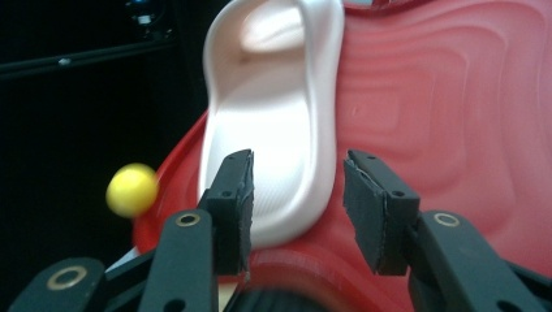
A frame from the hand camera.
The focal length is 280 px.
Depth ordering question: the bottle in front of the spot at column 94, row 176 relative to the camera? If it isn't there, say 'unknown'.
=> unknown
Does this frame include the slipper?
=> yes
